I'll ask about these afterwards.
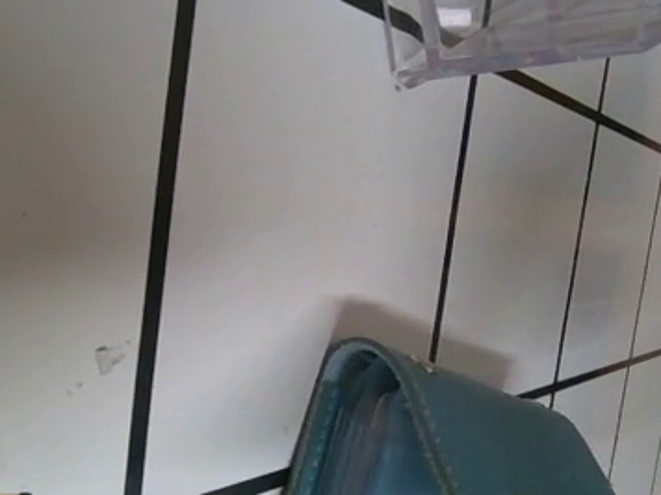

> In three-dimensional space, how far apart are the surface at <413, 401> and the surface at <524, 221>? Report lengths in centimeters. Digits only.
10.4
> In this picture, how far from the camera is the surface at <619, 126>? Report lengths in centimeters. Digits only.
29.7
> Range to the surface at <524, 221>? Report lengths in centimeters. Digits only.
23.6
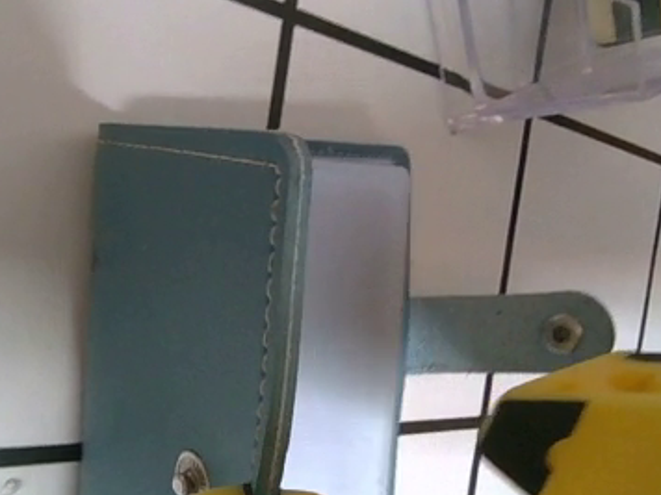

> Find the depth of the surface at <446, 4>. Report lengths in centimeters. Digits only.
20.4
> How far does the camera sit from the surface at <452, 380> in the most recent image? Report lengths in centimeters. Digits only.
22.5
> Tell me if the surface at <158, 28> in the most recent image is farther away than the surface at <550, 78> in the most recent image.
No.
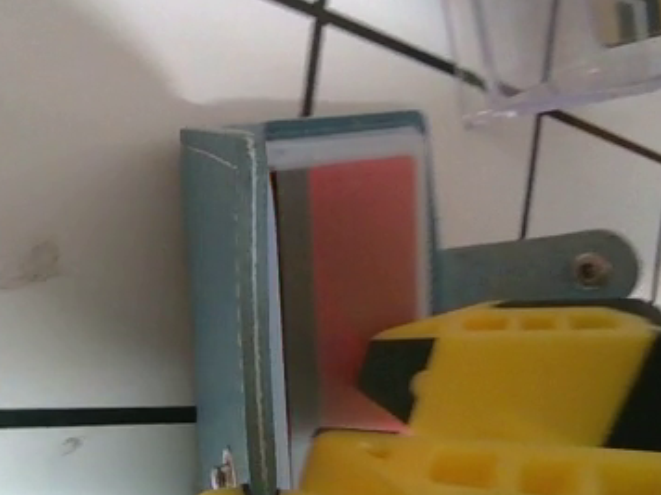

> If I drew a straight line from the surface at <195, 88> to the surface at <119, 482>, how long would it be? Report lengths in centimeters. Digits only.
8.8
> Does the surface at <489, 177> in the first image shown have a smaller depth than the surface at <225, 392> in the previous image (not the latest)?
No.
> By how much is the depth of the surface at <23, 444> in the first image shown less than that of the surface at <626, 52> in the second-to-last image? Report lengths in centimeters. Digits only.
11.7
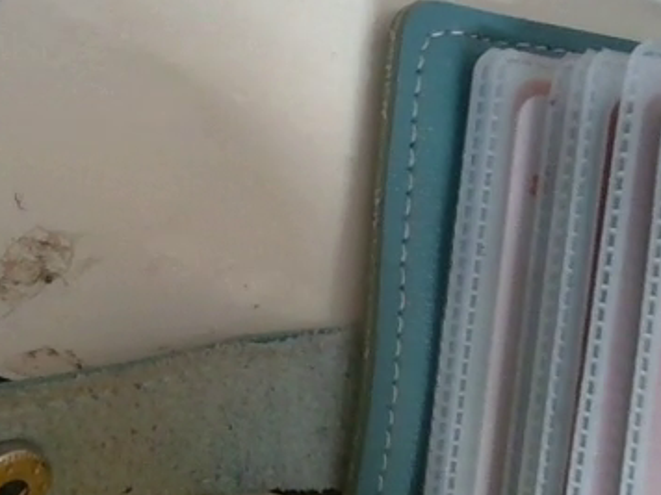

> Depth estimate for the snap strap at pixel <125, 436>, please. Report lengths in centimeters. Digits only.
8.3
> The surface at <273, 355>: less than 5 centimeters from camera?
No.
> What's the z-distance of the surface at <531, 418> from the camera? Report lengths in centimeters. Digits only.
9.0
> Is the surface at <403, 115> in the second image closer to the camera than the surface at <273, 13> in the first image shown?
No.
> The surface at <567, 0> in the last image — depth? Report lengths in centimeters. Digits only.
10.3
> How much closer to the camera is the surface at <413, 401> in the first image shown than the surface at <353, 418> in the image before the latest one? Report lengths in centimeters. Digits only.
2.6
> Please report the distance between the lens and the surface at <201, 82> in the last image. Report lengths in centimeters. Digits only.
8.5
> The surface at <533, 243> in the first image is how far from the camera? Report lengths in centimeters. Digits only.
24.5
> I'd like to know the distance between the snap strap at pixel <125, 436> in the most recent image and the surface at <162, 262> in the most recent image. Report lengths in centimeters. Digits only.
2.1
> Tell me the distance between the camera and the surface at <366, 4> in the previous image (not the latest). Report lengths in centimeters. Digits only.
19.4
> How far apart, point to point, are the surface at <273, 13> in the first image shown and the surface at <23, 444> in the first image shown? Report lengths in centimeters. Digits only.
8.3
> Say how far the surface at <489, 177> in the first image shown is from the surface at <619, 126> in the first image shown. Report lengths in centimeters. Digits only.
11.3
